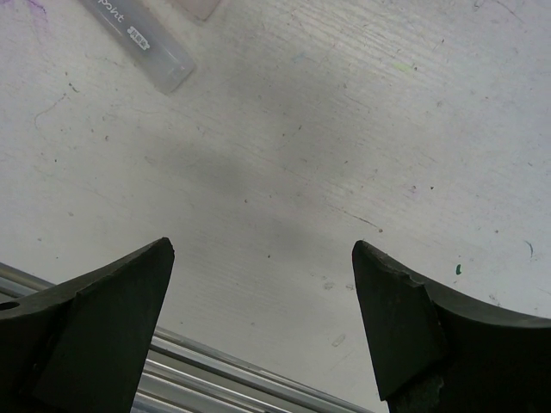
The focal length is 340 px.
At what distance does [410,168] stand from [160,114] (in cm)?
15.4

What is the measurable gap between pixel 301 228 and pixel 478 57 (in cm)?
13.8

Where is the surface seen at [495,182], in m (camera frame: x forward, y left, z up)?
(0.202, -0.133, 0.017)

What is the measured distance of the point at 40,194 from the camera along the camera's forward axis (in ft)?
0.760

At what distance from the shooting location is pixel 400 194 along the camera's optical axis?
210 millimetres

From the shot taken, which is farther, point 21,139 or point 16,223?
point 16,223

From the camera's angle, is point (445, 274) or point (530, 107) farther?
point (445, 274)

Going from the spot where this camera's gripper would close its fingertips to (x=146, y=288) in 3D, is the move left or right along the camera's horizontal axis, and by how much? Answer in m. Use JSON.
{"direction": "left", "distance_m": 0.040}

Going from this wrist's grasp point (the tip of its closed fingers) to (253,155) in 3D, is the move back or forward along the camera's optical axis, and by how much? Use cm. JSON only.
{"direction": "forward", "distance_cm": 5.8}

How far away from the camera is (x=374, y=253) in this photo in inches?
4.96

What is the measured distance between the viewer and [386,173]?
20.5 centimetres

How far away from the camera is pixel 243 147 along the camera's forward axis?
0.206 metres

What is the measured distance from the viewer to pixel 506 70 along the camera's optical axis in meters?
0.177

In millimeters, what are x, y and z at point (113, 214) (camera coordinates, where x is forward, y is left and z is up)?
(234, 113, -2)

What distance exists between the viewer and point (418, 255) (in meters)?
0.226

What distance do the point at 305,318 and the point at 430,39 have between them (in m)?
0.199

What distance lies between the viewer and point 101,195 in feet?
0.748

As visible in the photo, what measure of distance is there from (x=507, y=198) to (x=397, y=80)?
0.332 ft

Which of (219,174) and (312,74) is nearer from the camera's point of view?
(312,74)

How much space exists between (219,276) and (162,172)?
85 millimetres

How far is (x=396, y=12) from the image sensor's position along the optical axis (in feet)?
0.560

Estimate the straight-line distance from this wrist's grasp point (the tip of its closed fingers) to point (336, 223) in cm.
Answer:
8.6

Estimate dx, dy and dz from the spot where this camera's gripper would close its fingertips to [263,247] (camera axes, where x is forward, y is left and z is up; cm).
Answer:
(8.4, 0.2, -0.8)

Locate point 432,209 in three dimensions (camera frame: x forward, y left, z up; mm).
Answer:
(212, -99, 1)

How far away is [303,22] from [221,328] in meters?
0.220

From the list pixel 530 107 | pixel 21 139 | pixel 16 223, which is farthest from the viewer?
pixel 16 223

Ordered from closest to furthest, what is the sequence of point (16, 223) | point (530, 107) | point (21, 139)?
point (530, 107), point (21, 139), point (16, 223)
